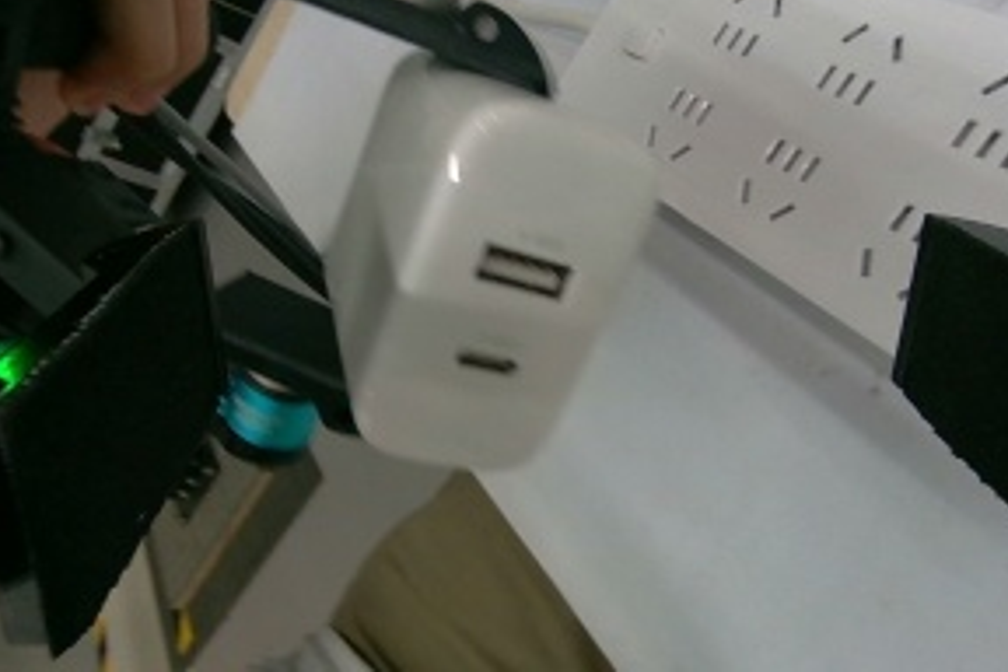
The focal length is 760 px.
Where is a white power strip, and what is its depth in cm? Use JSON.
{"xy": [845, 106], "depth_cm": 21.4}
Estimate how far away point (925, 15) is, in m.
0.20
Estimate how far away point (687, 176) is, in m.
0.24
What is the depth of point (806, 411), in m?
0.23
